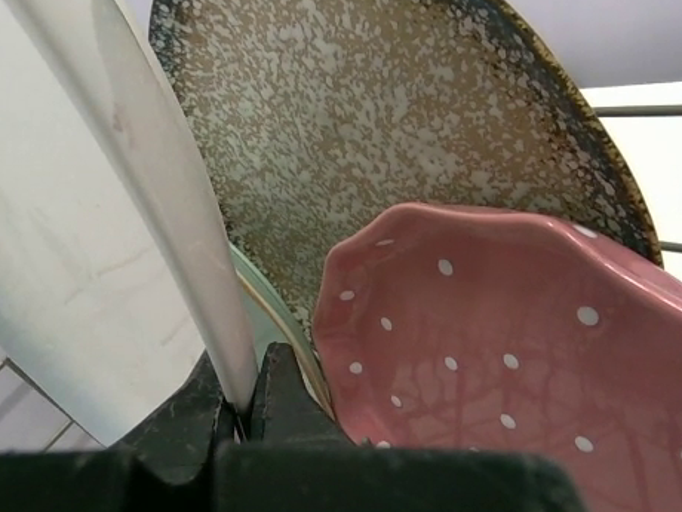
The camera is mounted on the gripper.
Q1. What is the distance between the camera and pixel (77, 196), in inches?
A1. ~6.6 inches

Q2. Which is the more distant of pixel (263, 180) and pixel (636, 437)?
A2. pixel (263, 180)

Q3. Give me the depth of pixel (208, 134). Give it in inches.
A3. ~13.0 inches

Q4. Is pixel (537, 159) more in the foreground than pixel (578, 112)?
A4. no

